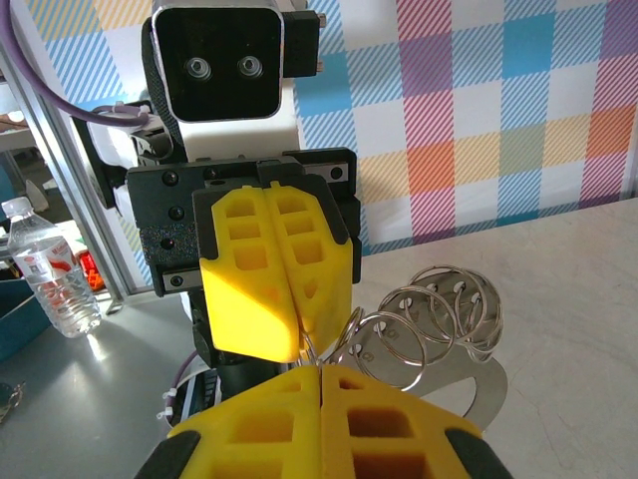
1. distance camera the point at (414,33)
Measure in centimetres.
About 61.3 centimeters.
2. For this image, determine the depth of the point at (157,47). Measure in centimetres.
About 12.5 centimeters.
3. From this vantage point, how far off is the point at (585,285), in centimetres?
About 53.0 centimeters.
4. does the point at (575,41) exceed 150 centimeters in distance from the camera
No.
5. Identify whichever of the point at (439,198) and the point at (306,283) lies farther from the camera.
The point at (439,198).
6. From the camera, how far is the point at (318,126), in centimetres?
About 65.5 centimeters.
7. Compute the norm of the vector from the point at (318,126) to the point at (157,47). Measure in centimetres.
About 54.8 centimeters.
